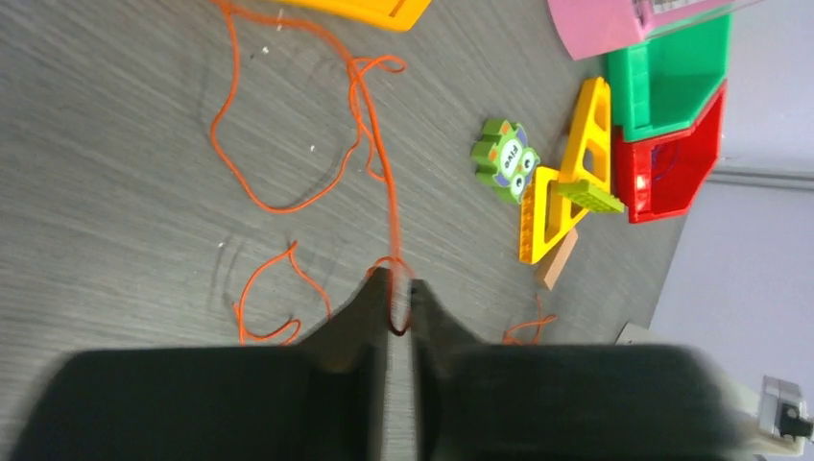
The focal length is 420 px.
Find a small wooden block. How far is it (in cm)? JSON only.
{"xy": [552, 263], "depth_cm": 44.5}
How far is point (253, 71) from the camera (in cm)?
20.9
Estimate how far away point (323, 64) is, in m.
0.234
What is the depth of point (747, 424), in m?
0.345
